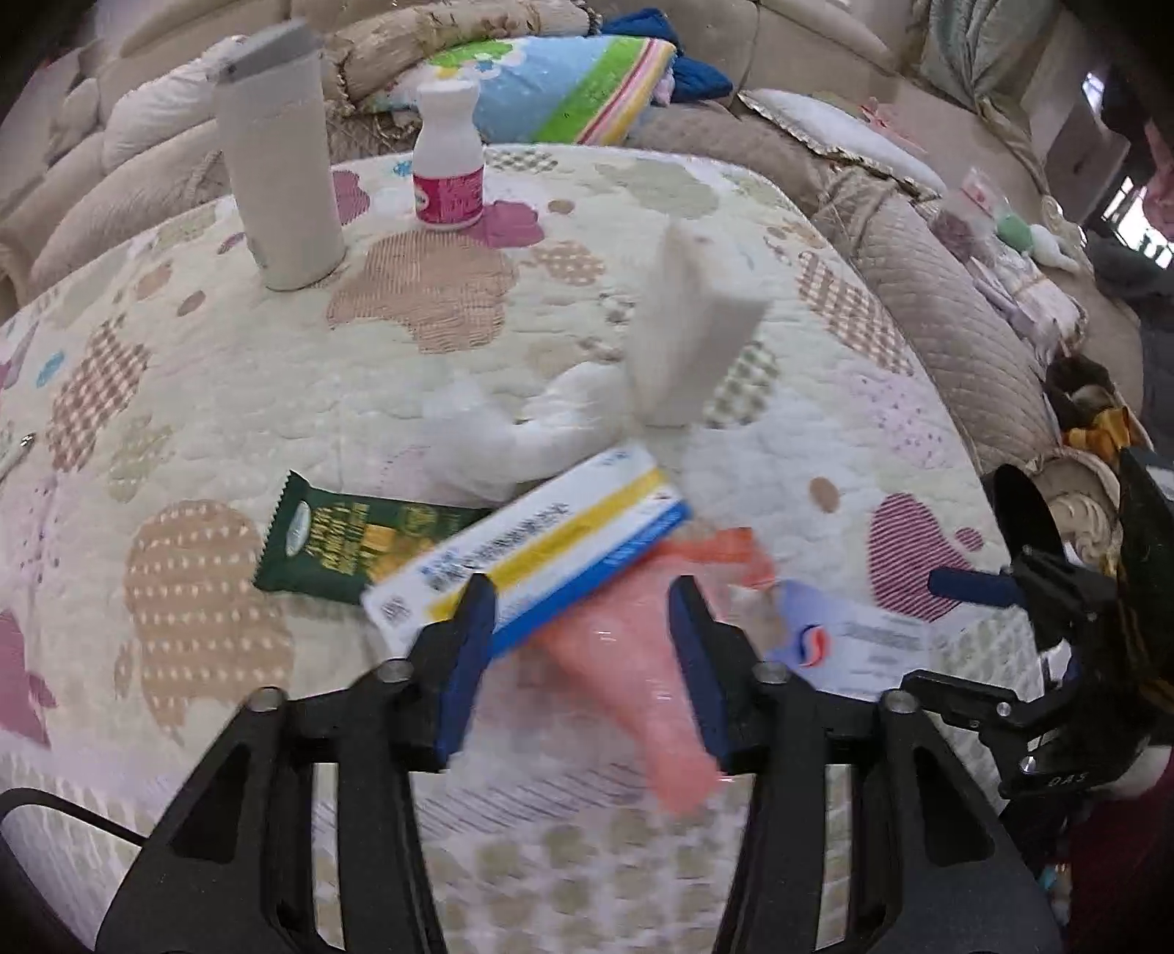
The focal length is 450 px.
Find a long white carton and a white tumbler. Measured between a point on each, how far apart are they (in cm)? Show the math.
Long white carton: at (564, 538), depth ≈ 16.0 cm
White tumbler: at (295, 187), depth ≈ 17.6 cm
Offset in the image plane ≈ 24.0 cm
Depth offset = 17.6 - 16.0 = 1.6 cm
Distance = √(offset in the image plane² + depth offset²) = √(24.0² + 1.6²) = 24.1 cm
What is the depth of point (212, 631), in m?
0.140
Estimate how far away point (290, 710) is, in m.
0.066
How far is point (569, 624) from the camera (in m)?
0.149
